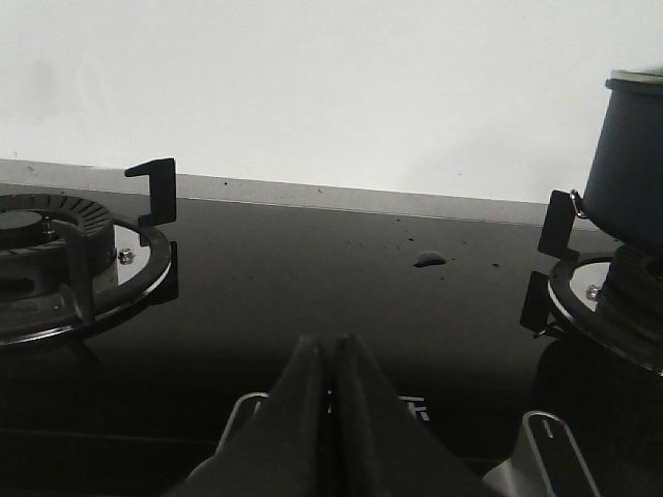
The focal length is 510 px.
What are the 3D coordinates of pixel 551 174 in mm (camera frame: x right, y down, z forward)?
(242, -59, 566)

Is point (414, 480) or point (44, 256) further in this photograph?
point (44, 256)

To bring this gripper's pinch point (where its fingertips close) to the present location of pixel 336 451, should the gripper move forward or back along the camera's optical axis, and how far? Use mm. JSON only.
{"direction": "back", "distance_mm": 20}

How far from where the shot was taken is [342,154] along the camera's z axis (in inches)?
21.86

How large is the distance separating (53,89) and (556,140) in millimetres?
527

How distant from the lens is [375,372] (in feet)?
0.31

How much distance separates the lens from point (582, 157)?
559 millimetres

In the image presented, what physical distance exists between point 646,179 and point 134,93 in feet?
1.51

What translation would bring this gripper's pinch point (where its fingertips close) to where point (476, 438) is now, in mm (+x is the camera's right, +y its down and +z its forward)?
(63, 59, 109)

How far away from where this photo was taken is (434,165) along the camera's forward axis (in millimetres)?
561

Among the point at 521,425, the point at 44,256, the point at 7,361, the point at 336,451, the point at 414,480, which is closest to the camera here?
the point at 414,480

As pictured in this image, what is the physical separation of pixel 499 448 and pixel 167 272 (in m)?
0.23

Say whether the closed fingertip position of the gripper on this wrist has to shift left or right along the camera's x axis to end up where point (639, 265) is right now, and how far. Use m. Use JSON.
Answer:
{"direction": "right", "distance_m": 0.197}

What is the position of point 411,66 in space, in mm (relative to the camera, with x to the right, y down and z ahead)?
(81, -164, 521)

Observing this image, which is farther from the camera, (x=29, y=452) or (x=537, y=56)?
(x=537, y=56)

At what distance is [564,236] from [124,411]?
0.31 m

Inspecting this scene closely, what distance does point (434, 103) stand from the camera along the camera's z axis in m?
0.54

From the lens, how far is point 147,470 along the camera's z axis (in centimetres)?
19.8

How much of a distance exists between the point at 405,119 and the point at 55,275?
0.37 meters

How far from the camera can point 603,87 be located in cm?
53.2

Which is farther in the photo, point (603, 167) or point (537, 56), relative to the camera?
point (537, 56)

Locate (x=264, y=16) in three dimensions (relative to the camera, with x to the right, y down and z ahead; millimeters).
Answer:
(-66, -206, 500)

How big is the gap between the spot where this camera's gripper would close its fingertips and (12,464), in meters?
0.16

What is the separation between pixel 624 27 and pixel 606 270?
0.28 m

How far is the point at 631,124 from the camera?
0.28 meters

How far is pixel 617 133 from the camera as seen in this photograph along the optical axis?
29.4cm

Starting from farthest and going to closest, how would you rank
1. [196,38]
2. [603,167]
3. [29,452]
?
[196,38] → [603,167] → [29,452]
